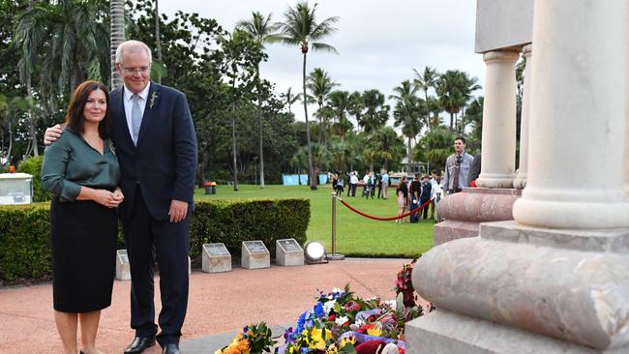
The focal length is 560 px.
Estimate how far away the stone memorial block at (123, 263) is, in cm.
711.3
